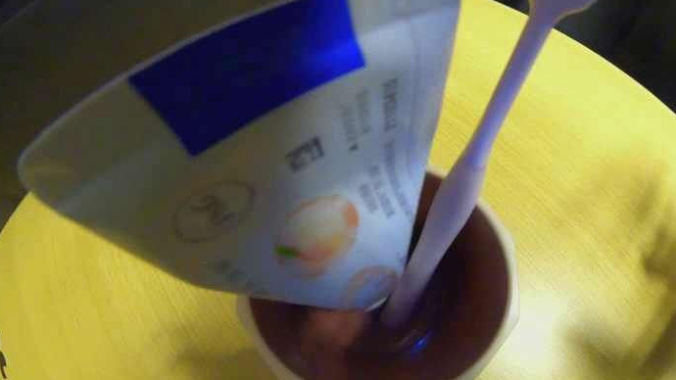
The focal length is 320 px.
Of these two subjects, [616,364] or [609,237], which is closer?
[616,364]

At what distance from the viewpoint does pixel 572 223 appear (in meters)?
0.200

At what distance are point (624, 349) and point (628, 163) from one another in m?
0.214

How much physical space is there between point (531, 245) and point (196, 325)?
10.34 inches

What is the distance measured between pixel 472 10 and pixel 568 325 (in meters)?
0.483

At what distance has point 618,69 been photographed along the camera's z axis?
31.2cm

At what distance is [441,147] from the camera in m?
0.248

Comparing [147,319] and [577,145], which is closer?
[147,319]

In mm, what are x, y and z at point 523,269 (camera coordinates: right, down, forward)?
(133, 63, 190)

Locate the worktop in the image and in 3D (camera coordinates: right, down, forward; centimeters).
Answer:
(614,190), at (25.5, -1.0, 20.9)

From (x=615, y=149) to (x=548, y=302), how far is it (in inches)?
8.30

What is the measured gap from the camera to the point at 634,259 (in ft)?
0.570

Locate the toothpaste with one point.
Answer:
[262,152]

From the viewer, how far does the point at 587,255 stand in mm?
185

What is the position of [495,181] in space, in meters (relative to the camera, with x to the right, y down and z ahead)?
(0.124, -0.010, 0.227)

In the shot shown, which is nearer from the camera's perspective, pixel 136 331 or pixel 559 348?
pixel 559 348

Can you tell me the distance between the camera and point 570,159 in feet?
0.757

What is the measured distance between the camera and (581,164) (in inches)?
8.93

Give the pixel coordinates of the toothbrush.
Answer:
(497, 112)

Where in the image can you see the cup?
(379,328)

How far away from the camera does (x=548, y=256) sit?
191 millimetres
